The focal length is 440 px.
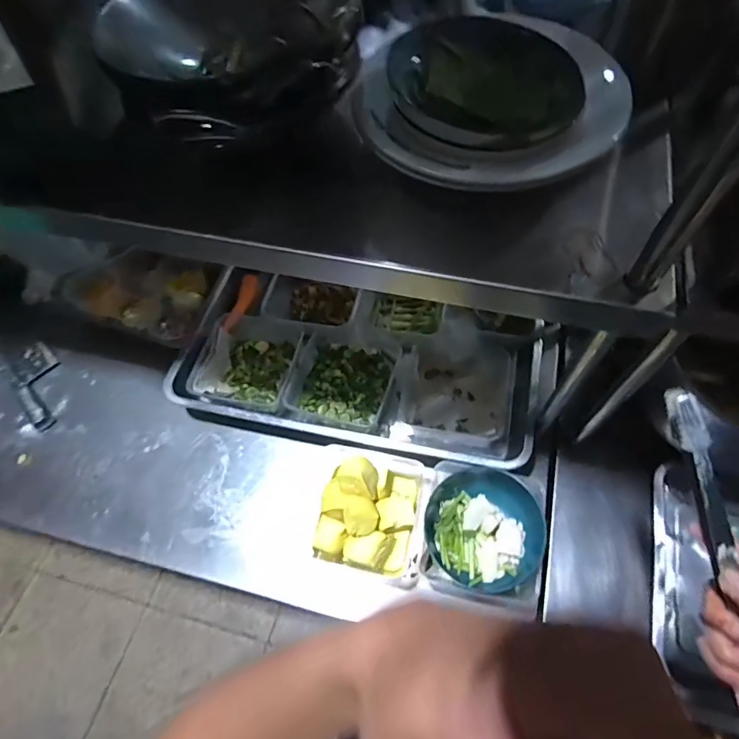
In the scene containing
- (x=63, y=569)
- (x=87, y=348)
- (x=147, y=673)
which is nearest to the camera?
(x=87, y=348)

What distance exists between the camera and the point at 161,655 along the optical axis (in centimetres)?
133.4

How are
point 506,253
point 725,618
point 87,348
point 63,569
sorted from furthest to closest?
point 63,569
point 87,348
point 506,253
point 725,618

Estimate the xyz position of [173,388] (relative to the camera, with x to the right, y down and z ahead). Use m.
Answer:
(-0.315, 0.030, 0.745)

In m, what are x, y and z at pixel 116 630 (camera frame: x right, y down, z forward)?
(-0.753, 0.785, 1.421)

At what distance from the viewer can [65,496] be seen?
746 mm

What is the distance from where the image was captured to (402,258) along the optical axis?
18.66 inches

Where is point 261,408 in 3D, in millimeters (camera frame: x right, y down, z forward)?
(-175, 63, 745)

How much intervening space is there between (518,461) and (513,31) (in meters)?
0.521

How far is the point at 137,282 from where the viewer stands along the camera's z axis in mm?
910

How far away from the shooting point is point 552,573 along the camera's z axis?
61.0cm

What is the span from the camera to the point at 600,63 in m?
0.370

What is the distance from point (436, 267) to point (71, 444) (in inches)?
27.40

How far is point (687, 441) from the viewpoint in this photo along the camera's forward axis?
307 mm

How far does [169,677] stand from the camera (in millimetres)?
1319

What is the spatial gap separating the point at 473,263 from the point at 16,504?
813 millimetres

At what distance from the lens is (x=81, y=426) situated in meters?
0.804

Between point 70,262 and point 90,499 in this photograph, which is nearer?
point 90,499

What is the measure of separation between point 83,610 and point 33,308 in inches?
39.04

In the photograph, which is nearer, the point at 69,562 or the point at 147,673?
the point at 147,673

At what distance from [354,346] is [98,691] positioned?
4.608 feet

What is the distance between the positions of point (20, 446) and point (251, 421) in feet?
1.396

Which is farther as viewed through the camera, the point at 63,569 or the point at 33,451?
the point at 63,569
